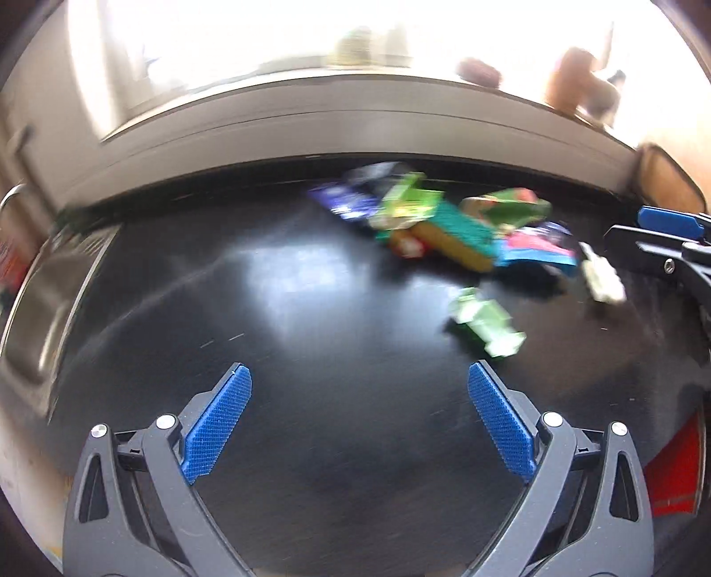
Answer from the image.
Input: nearer the camera? the surface at <258, 180> or the surface at <484, 224>
Output: surface at <484, 224>
Input: What's the depth to the surface at <341, 335>? [centimetres] No need to be exact. Just the number.
Output: 26
Input: Tell me the distance from the camera to the surface at <250, 274>. [centimetres] No need to be exact. Just the number.
Output: 31
Input: which is nearer, the surface at <388, 355> or the surface at <148, 176>
Output: surface at <388, 355>
